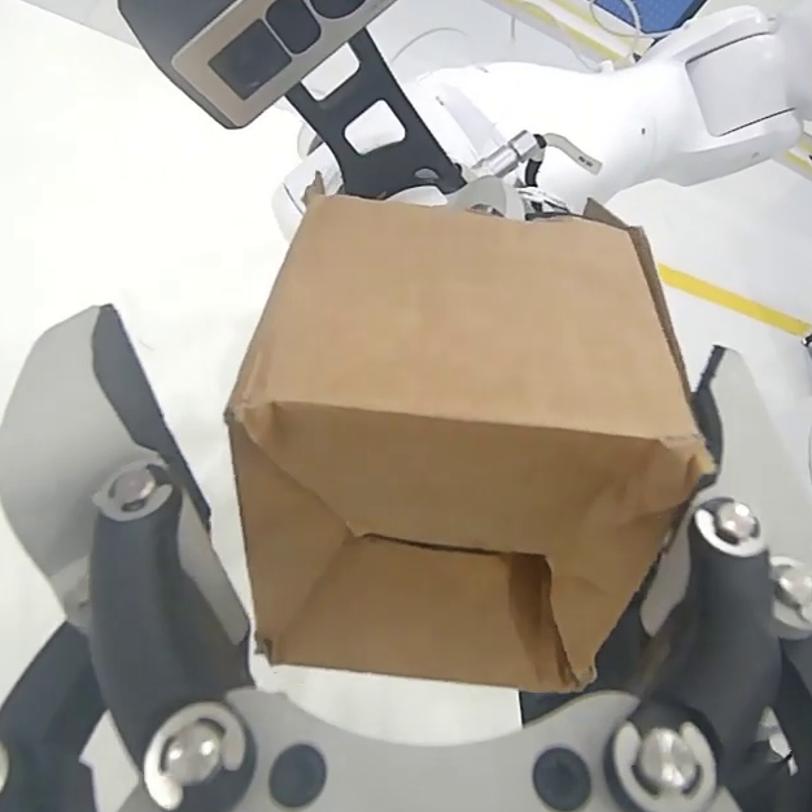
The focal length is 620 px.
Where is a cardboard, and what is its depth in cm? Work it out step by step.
Location: (467, 445)
Endpoints: (230, 433), (707, 457)
Apparent size = sqrt((707 - 230)**2 + (457 - 433)**2) = 478 px
Actual size ~ 7.4 cm
Distance from the camera = focal length * actual size / apparent size = 620 * 7.4 / 478 = 9.6 cm
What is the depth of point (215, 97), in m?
0.192
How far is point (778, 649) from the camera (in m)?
0.075
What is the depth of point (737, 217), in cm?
271.7
